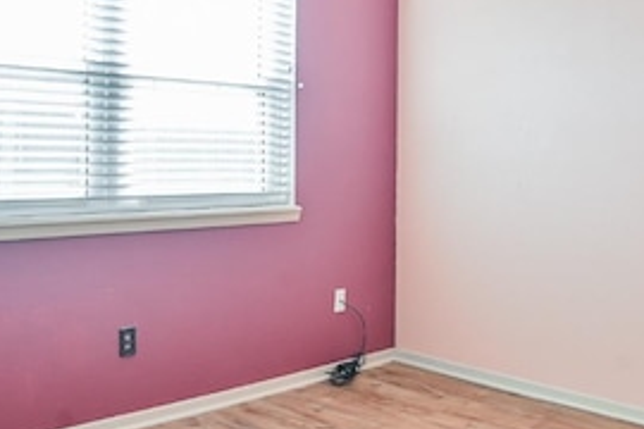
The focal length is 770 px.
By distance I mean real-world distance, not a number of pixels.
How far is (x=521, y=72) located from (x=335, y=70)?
91 cm

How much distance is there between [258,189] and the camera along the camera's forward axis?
357cm

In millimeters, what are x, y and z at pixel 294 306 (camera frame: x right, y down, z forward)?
(-126, 426, 3719)

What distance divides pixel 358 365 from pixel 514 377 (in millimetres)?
774

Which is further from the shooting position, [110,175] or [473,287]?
[473,287]

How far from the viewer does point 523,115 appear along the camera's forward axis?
3560mm

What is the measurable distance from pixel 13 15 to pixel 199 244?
1.19 m

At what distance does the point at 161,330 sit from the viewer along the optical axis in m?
3.25

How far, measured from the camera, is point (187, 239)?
330 centimetres

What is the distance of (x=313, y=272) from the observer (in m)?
3.79

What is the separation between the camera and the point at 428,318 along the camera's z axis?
4.05m

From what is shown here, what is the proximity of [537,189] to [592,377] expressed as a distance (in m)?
0.86

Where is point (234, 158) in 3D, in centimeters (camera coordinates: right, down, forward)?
(-39, -26, 347)

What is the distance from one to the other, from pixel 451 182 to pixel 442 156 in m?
0.15

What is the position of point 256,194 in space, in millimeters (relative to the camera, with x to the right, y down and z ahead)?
(-300, -103, 3565)

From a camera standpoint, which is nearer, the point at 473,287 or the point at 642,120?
the point at 642,120

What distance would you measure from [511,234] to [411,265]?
0.65 m

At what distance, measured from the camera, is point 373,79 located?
3994mm

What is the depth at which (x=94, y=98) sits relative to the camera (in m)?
2.97

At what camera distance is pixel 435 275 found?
13.1 ft
